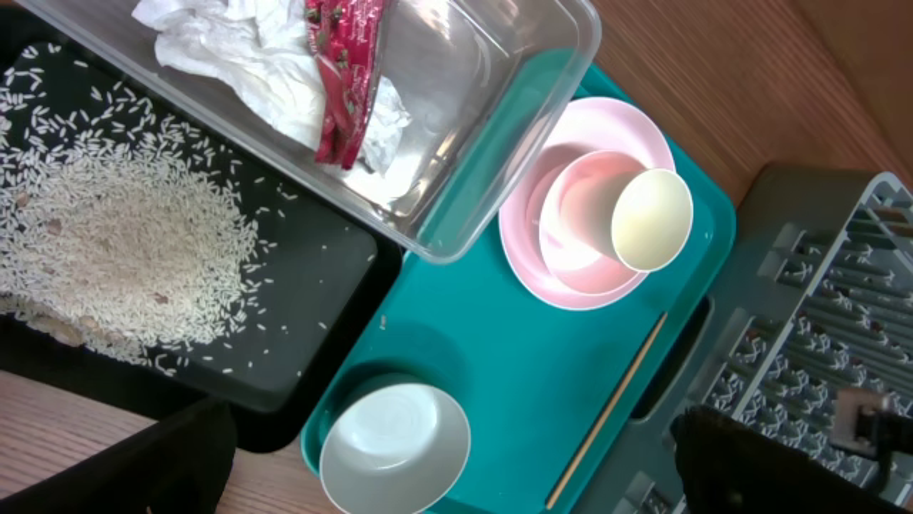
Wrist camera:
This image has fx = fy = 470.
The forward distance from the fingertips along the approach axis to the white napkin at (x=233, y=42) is 23 cm.
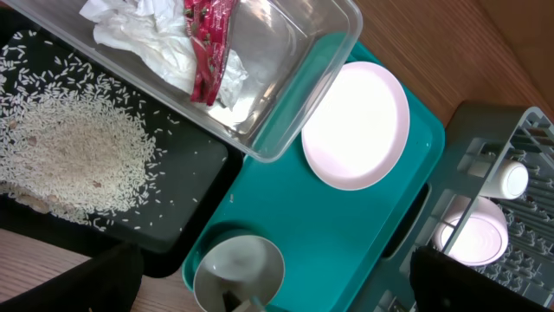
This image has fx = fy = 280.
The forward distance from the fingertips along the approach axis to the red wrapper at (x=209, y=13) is 25 cm.
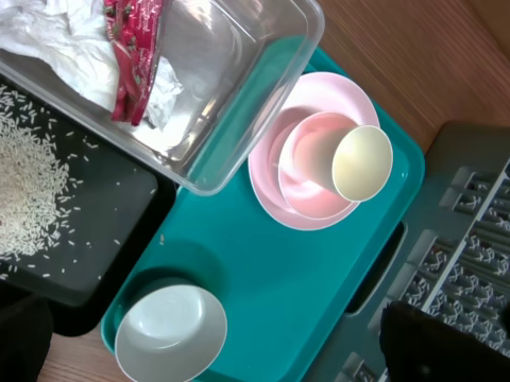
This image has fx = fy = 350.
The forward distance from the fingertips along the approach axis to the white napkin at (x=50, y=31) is 23 cm.
